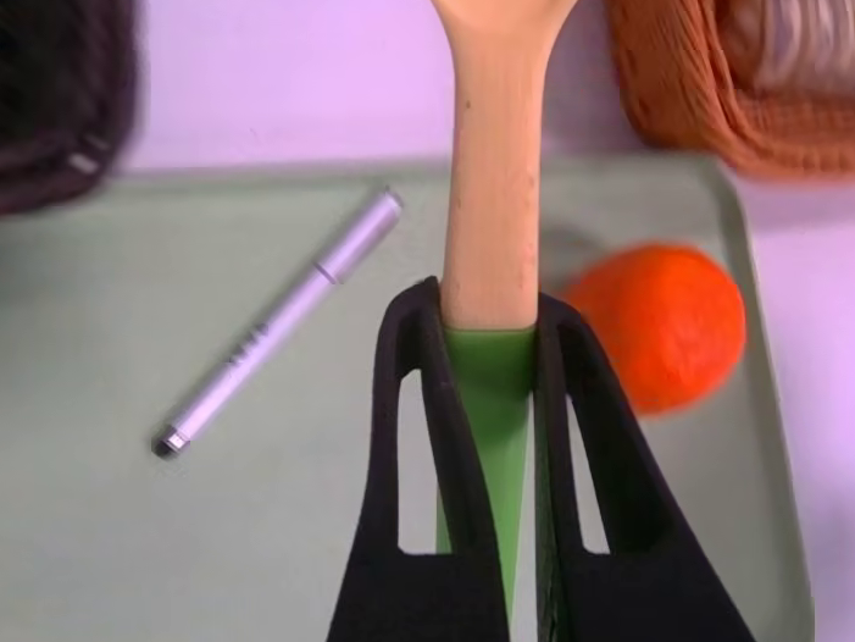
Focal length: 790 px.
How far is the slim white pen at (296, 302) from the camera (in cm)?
31.3
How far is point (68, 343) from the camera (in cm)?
28.3
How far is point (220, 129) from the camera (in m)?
0.314
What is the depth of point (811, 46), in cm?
37.4
